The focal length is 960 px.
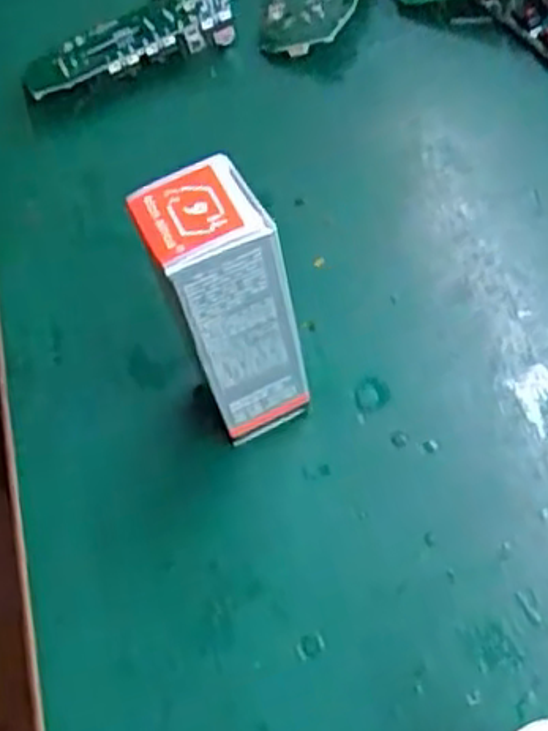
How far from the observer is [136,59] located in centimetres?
38.8

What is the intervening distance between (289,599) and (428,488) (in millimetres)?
52

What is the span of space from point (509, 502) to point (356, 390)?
0.190ft

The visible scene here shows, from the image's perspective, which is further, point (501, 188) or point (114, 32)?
point (114, 32)

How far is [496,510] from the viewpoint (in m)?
0.283

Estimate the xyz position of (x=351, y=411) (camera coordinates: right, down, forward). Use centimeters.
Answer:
(2.4, 1.4, 30.5)

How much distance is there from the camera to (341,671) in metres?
0.265

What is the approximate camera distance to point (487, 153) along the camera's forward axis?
35.1 cm

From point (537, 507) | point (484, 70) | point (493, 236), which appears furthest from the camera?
point (484, 70)

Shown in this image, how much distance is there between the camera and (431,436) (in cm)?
29.7

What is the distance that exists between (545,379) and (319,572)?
0.092 meters

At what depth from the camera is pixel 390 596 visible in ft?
0.904

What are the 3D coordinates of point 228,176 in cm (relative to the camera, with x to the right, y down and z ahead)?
(-1.1, -4.7, 23.5)

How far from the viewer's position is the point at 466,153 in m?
0.350

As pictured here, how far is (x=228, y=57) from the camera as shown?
40.1 cm

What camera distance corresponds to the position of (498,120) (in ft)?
1.178

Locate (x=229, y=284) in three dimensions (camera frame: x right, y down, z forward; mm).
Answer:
(-11, -20, 236)

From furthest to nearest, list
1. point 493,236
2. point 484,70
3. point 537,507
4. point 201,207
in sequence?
point 484,70 → point 493,236 → point 537,507 → point 201,207

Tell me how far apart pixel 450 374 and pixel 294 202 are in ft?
0.308

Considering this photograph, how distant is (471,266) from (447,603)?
11.5cm

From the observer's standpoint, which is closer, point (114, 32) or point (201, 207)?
point (201, 207)

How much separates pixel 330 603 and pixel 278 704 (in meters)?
0.030

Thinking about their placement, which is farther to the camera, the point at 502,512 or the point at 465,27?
the point at 465,27
